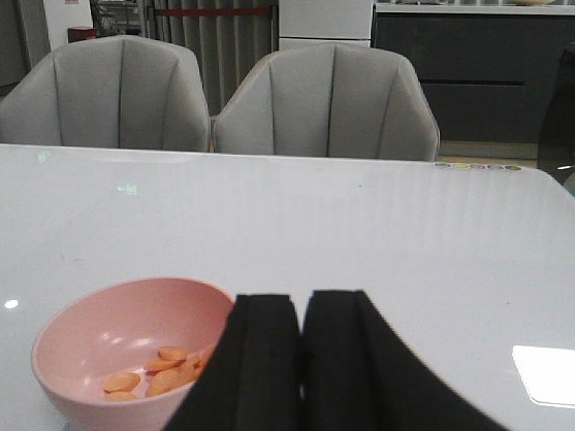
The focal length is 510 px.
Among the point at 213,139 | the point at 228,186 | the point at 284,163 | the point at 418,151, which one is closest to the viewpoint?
the point at 228,186

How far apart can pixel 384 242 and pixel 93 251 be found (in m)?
0.329

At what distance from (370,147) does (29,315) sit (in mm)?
825

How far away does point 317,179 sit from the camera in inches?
30.91

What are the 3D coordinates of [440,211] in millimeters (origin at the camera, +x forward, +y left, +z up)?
(677, -203, 5)

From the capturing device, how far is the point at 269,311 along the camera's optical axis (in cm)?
10.6

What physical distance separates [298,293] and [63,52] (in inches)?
38.67

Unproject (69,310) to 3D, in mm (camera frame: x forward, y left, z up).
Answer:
(367, 154, -67)

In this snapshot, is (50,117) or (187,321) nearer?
(187,321)

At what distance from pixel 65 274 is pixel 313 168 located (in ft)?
1.428

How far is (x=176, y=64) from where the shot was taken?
1.161 m

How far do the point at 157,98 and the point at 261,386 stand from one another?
1.169 metres

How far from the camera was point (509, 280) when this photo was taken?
20.43 inches

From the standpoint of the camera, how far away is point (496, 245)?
58.8 cm

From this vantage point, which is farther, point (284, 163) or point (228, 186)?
point (284, 163)

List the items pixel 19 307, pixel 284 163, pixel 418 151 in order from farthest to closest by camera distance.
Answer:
pixel 418 151, pixel 284 163, pixel 19 307

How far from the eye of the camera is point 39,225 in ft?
2.064

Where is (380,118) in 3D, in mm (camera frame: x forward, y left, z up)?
(1108, -204, 214)

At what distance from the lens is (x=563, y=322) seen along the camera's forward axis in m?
0.455

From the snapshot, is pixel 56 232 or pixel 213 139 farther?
pixel 213 139

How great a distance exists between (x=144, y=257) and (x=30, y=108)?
77.9 centimetres

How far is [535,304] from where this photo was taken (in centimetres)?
48.0

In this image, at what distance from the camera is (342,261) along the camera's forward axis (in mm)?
551
